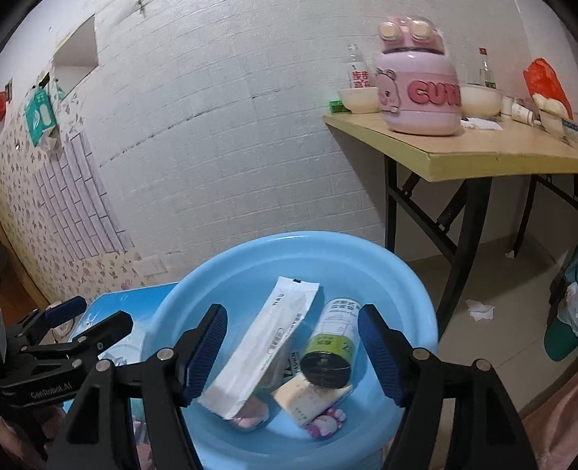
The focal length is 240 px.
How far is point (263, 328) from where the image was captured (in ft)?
0.741

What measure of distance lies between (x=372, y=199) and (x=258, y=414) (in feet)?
2.569

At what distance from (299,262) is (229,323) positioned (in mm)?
117

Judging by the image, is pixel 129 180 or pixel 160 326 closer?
pixel 160 326

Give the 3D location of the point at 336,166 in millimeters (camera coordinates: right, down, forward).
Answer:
(157, -232, 746)

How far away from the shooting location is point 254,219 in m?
0.847

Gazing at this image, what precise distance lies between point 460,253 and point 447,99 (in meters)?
0.267

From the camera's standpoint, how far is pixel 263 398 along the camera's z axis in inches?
7.50

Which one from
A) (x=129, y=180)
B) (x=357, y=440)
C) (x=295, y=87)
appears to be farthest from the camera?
(x=129, y=180)

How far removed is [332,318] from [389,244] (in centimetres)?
66.4

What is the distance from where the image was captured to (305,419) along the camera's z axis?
152 millimetres

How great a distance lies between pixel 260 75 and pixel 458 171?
2.133 feet

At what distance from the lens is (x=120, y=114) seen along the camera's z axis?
0.602 meters

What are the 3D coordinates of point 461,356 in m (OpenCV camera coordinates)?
(0.630, 0.434, 0.587)

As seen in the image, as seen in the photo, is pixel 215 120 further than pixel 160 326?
Yes

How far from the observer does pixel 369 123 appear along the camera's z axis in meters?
0.333

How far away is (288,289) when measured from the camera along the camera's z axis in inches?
10.84

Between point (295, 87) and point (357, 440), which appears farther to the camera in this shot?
point (295, 87)

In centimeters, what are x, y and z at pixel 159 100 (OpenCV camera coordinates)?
(-43.5, -45.6, 60.0)

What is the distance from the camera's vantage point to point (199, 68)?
55.7 centimetres

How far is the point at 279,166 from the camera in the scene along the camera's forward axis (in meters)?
0.746

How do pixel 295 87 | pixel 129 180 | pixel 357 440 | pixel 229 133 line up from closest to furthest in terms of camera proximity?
pixel 357 440 < pixel 295 87 < pixel 229 133 < pixel 129 180

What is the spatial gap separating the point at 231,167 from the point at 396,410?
2.523 ft
